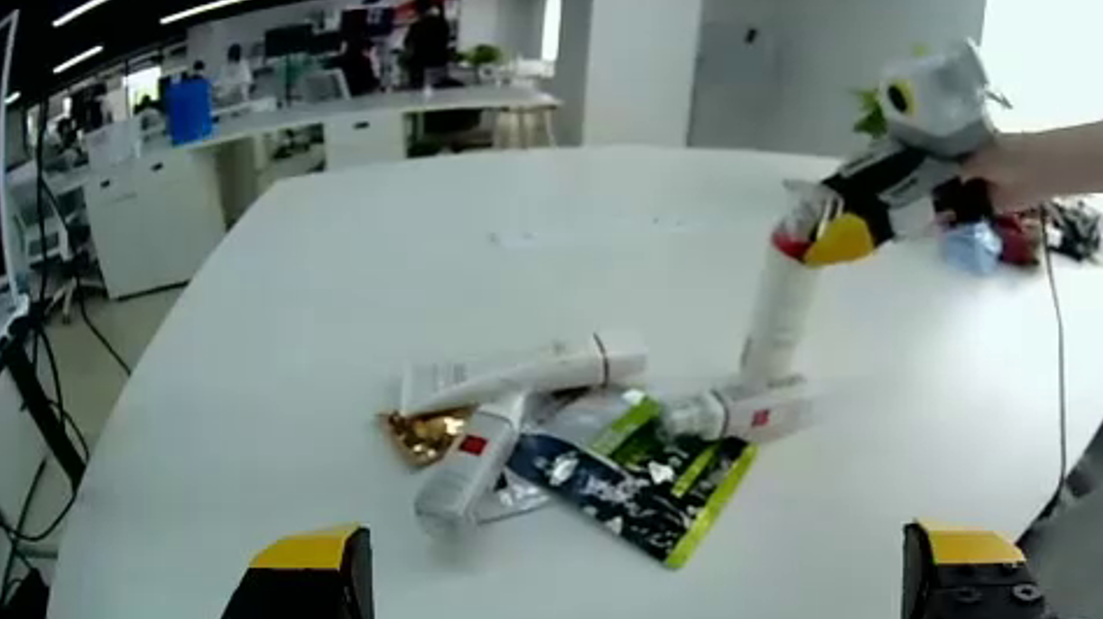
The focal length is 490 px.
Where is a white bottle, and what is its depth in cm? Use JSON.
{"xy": [613, 354], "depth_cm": 36.5}
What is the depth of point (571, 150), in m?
1.141
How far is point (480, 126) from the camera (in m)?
3.215
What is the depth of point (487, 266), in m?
0.547
